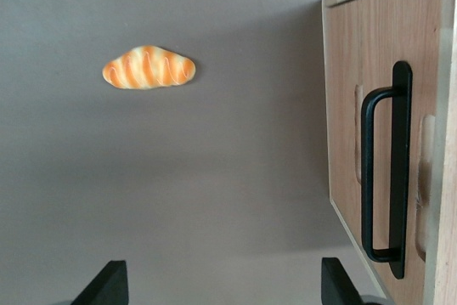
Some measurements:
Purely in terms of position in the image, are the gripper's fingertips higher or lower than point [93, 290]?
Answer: Higher.
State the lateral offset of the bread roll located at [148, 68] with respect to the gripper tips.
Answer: Left by 0.130 meters.
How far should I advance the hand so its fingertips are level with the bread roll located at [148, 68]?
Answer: ~0.339 meters.
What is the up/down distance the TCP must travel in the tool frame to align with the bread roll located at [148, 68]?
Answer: Up by 0.107 meters.
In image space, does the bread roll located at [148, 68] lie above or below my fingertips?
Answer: Above.
